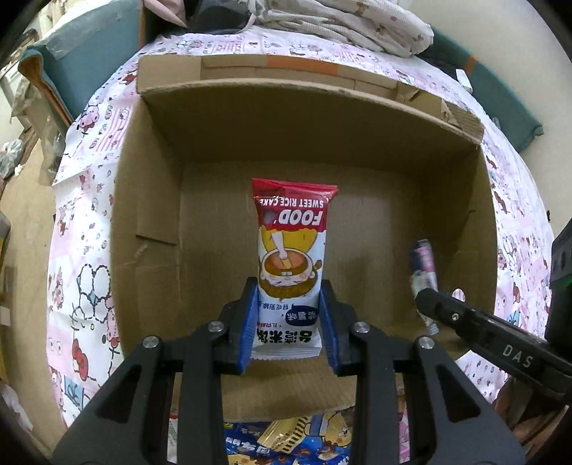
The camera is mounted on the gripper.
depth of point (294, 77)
Point (294, 77) has a depth from the camera of 0.240 metres.
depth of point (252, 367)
Point (252, 367) has a depth from the camera of 0.136 metres.
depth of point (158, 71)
Point (158, 71) has a depth from the camera of 0.102 metres.
